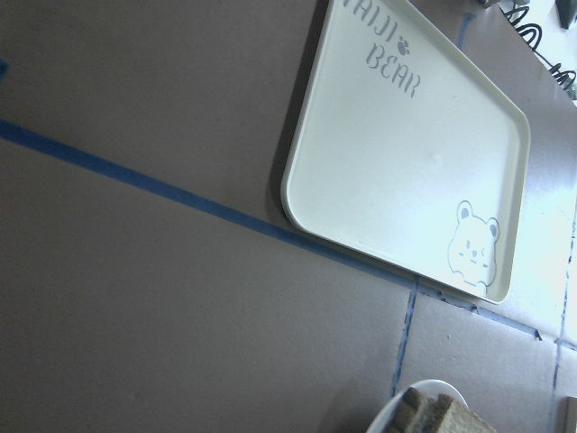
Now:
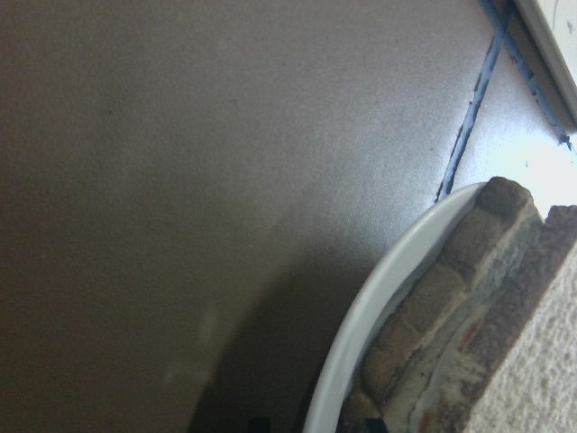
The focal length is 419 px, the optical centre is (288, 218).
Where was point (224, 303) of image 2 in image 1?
out of view
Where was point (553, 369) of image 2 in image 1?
out of view
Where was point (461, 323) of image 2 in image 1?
out of view
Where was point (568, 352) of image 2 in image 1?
out of view
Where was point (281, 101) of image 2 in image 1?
[274, 352]
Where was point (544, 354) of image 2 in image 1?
out of view
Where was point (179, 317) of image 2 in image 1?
out of view
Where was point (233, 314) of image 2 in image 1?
out of view
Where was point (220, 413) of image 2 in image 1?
out of view
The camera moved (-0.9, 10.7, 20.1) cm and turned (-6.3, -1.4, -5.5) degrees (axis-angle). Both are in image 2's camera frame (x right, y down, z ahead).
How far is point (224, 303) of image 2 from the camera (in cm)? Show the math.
In image 1: out of view, so can't triangulate
Depth ~ 13.9 cm
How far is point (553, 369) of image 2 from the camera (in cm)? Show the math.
In image 1: out of view, so can't triangulate
Depth ~ 16.4 cm
